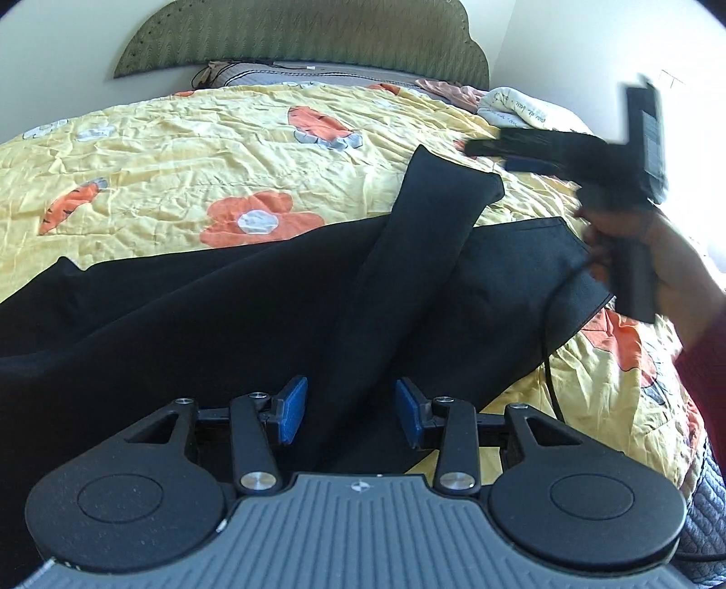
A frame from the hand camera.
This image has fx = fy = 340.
Input: Which object, the surface at <517, 359> or the surface at <170, 43>, has more distance to the camera?
Output: The surface at <170, 43>
Input: I want to know how far the yellow flowered bedspread seen at <181, 150> is from the camera.
Output: Approx. 31.9 centimetres
Input: Please compare the pink cloth seen at <448, 89> and the surface at <327, 513> and say which is nearer to the camera.
Output: The surface at <327, 513>
Input: Need depth of the surface at <244, 381> from the camera.
Output: Approx. 16.0 centimetres
Input: How much distance separates the camera from the surface at <134, 311>?
Output: Approx. 14.9 centimetres
Input: Next: the surface at <205, 316> or the surface at <465, 41>, which is closer to the camera?
Output: The surface at <205, 316>
